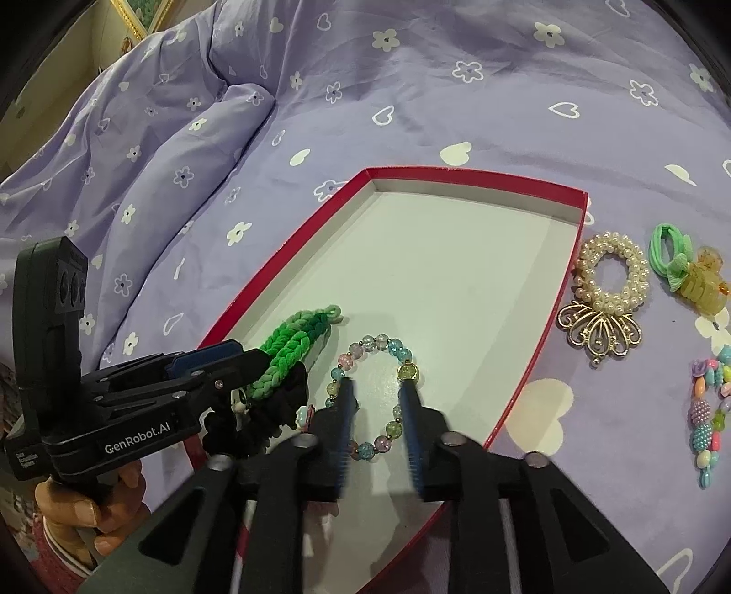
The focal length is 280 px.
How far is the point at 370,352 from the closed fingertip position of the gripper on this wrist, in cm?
4.0

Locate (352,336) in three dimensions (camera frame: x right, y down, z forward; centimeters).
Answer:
(-1.2, 1.5, 18.1)

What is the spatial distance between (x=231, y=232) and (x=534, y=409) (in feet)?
1.290

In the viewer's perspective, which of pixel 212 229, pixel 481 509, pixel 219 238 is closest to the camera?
pixel 481 509

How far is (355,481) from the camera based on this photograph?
0.410 feet

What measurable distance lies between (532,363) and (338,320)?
0.423 ft

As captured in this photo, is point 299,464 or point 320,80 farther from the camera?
point 320,80

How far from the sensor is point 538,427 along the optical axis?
4.14 inches

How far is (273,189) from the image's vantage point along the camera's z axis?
35.7 cm

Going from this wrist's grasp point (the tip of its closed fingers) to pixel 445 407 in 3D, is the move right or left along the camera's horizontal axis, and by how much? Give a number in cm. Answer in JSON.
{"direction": "right", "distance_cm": 3.5}

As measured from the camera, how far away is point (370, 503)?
115 millimetres

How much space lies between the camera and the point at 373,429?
138 millimetres

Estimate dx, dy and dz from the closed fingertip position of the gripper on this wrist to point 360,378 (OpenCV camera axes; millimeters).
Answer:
(-7, 1, 30)

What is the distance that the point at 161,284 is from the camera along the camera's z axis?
0.377 meters

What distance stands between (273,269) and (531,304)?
7.93 inches

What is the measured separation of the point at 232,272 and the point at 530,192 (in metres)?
0.304

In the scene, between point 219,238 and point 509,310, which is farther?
point 219,238

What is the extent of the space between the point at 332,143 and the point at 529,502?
17.04 inches

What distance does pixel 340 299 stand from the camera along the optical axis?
204 mm

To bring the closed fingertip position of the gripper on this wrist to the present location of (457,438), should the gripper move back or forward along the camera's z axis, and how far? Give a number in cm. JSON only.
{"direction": "back", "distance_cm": 4.8}

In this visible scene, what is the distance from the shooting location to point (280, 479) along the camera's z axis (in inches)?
2.45

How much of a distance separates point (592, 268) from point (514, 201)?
0.084 m

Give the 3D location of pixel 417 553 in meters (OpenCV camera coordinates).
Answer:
(0.021, 0.108, 0.091)

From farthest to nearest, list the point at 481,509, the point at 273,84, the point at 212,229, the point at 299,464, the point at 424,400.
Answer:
the point at 273,84 > the point at 212,229 > the point at 424,400 > the point at 299,464 > the point at 481,509

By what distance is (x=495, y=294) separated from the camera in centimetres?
15.5

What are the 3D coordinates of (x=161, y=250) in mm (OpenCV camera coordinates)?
(-422, -128, 440)
